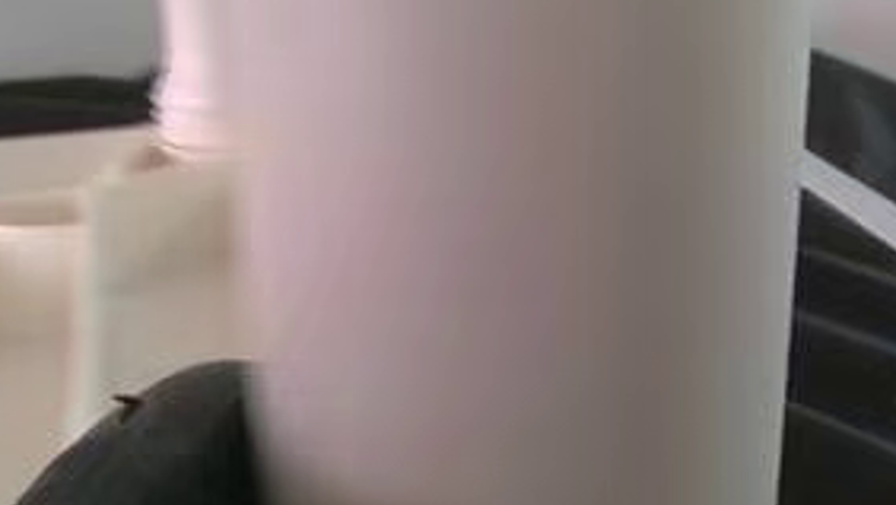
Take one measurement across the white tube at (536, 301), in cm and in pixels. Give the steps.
Physical size ≈ 3.6 cm
Edges: (258, 301), (786, 301)
Size in the image = 786 - 258 = 528 px
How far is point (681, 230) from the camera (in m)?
0.08
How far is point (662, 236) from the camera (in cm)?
7.6
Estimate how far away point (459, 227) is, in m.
0.07
